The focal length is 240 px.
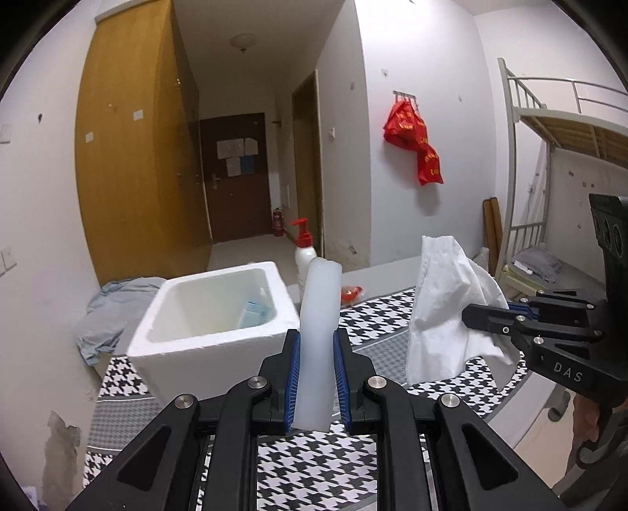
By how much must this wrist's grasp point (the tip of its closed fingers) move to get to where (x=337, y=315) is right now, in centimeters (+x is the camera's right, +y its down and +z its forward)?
(1.2, -1.1, 0.2)

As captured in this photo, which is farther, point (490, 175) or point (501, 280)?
point (490, 175)

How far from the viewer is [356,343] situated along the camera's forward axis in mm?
414

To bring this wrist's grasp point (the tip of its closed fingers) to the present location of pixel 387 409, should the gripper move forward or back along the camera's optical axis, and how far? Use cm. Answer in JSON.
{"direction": "back", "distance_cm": 6.7}

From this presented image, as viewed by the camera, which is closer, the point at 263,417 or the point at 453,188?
the point at 263,417

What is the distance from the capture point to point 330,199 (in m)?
2.026

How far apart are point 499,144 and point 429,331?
8.823 ft

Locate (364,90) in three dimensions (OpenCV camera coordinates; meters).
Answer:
(0.306, -1.156, 1.187)

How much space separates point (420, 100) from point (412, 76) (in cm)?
20.5

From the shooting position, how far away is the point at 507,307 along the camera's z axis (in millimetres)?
138

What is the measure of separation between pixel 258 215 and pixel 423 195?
2.862m

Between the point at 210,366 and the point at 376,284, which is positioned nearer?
the point at 210,366

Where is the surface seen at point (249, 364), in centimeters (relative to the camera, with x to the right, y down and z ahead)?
(-6.0, 8.2, 20.2)

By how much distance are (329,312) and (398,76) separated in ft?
5.876

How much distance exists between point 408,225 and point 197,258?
1.907 m

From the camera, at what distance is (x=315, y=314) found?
0.129m

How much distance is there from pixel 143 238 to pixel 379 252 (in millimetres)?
1537

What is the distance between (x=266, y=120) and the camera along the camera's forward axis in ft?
10.664

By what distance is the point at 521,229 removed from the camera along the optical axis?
1266mm

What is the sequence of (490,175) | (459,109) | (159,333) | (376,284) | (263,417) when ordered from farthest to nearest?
(490,175)
(459,109)
(376,284)
(159,333)
(263,417)

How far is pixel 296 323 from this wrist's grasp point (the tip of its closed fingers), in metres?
0.083

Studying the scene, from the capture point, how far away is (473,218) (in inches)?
73.77

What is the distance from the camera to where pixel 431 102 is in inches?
51.64

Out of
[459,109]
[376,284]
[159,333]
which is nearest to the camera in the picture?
[159,333]

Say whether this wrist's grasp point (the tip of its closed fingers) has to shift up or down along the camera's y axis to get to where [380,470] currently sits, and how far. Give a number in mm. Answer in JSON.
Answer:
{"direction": "down", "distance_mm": 18}

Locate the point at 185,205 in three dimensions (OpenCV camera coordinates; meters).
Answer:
(-1.165, -0.605, 1.868)

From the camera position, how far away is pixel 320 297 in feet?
0.452
